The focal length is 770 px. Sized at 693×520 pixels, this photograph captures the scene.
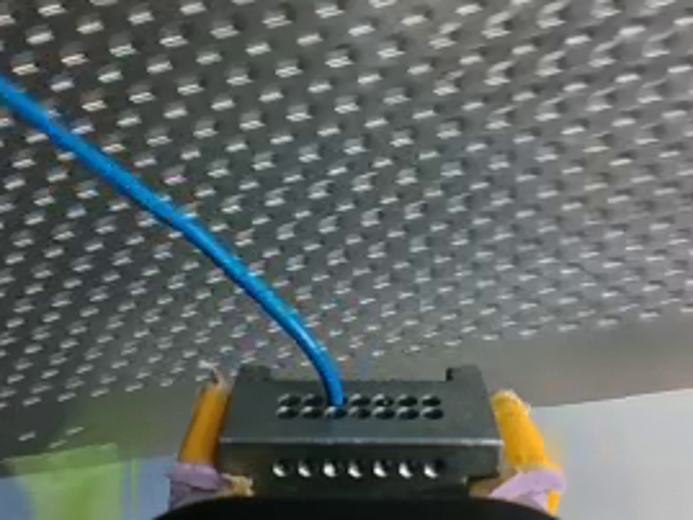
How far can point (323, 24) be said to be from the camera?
0.298m

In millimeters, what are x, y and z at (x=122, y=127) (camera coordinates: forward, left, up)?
(325, 93, 55)

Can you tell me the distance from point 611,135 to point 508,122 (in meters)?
0.045

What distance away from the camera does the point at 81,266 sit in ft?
1.239

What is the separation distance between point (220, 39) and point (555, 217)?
170 millimetres

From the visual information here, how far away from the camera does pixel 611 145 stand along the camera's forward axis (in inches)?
13.12

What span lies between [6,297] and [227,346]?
0.368 ft

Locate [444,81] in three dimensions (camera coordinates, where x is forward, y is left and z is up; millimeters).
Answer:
(313, -39, 71)

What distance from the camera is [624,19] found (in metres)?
0.297

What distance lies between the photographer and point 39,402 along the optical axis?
442 millimetres

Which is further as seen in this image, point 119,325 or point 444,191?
point 119,325

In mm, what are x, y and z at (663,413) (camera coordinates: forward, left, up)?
(544, -224, -108)

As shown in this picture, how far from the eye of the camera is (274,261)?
14.70 inches

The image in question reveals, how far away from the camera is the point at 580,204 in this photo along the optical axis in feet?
1.161

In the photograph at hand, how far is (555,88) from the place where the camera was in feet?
1.035

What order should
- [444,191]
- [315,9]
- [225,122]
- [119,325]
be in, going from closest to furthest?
[315,9] → [225,122] → [444,191] → [119,325]

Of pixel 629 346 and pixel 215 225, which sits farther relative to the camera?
pixel 629 346

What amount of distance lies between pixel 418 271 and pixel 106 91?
0.163 m

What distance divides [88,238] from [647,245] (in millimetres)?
263

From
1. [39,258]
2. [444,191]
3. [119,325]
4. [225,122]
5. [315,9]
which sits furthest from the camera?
[119,325]

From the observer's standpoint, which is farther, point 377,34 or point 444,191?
point 444,191

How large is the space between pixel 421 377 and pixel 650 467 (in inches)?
9.38

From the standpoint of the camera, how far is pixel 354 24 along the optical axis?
298 millimetres
